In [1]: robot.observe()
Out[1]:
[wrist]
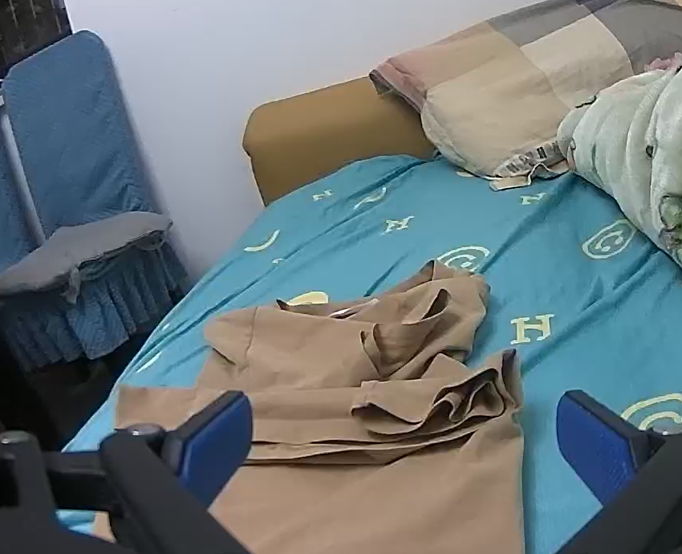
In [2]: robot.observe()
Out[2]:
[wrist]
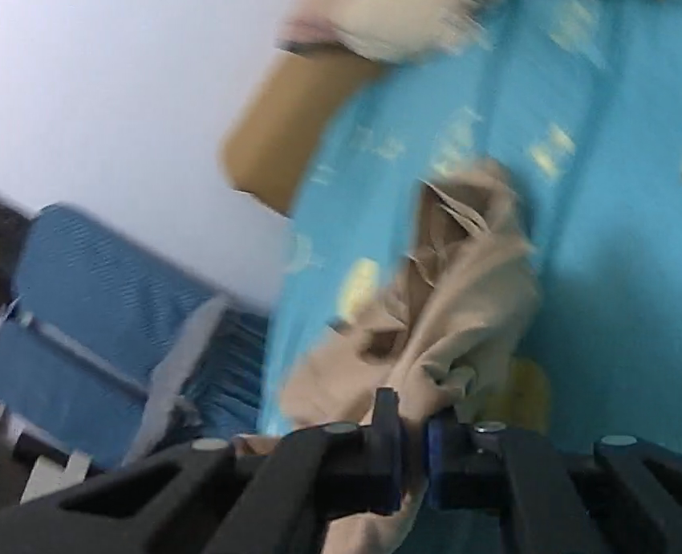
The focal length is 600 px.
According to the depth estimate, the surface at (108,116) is 128.8 centimeters from the camera.
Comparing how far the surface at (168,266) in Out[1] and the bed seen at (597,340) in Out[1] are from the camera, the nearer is the bed seen at (597,340) in Out[1].
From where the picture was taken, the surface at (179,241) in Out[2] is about 146.2 centimeters away.
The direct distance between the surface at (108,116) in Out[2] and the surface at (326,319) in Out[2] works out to 91.2 centimeters.
